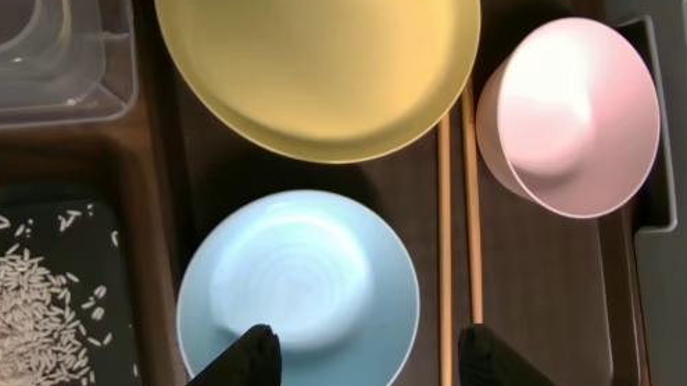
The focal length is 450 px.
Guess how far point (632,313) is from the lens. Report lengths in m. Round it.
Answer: 0.32 metres
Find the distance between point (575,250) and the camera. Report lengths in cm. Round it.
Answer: 31 centimetres
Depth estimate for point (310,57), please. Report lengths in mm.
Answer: 268 millimetres
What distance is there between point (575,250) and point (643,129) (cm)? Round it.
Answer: 9 centimetres
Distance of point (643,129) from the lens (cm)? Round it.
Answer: 28 centimetres
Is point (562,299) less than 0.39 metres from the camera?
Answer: yep
